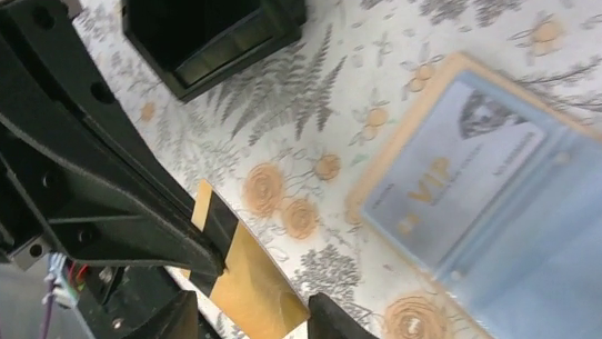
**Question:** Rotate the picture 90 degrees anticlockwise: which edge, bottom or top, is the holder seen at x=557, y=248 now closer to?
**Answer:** top

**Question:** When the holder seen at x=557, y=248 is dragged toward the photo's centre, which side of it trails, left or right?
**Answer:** right

